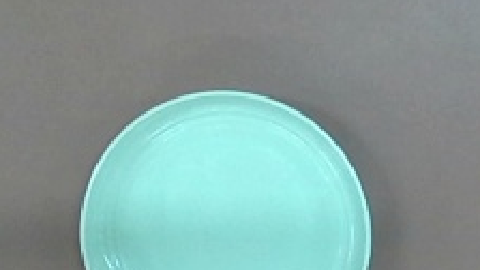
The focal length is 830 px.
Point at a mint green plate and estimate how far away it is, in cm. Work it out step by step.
Pixel: (226, 226)
Endpoints: (82, 233), (369, 233)
Size in pixels = 369 - 82 = 287 px
Actual size ≈ 19.6 cm
Distance from the camera = focal length * actual size / size in pixels = 830 * 19.6 / 287 = 56.7 cm
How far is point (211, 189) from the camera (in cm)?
58.1
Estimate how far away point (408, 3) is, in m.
0.560
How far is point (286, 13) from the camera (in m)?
0.563
